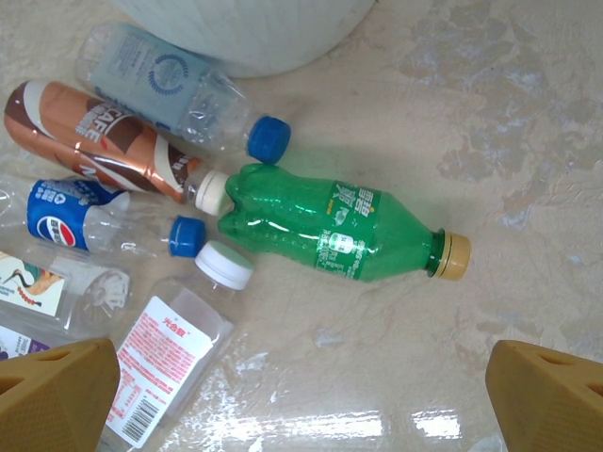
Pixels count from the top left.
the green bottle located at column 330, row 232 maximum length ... 134 millimeters.
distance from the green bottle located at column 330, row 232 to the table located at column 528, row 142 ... 166 millimeters.
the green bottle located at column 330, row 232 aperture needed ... 57 millimeters.
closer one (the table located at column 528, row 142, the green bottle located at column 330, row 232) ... The green bottle.
